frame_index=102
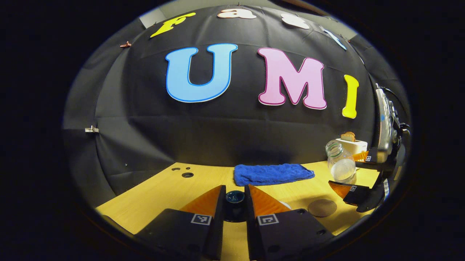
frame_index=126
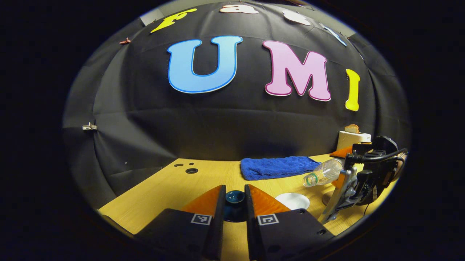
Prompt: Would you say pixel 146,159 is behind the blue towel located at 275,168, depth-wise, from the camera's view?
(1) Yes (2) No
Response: (1)

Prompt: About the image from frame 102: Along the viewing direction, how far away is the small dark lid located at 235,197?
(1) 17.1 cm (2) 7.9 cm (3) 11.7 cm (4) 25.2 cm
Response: (3)

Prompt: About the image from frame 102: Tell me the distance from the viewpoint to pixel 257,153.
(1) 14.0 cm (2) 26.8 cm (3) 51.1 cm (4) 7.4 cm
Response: (3)

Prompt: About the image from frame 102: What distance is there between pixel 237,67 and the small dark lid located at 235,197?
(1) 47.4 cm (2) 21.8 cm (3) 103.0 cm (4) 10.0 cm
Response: (1)

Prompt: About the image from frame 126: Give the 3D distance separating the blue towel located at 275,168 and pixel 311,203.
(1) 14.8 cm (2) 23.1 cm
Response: (2)

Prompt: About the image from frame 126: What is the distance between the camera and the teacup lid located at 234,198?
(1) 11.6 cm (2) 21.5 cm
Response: (1)

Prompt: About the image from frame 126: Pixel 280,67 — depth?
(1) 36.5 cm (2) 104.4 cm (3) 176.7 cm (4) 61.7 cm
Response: (1)

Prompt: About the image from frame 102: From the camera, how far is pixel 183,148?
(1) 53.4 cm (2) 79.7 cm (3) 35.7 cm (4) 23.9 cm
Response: (1)

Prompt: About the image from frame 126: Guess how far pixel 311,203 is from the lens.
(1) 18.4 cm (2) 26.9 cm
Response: (1)

